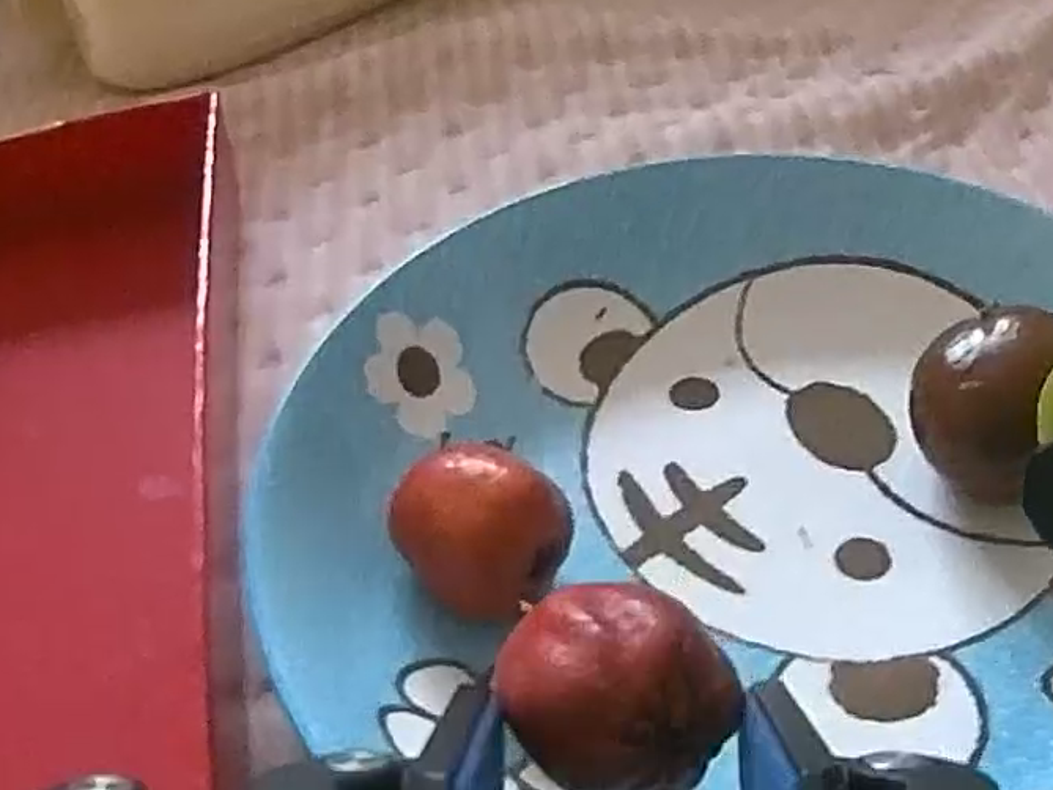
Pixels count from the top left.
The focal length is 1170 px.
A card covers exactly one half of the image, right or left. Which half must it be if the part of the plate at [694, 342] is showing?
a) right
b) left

b) left

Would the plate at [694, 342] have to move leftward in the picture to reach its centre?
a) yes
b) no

a) yes

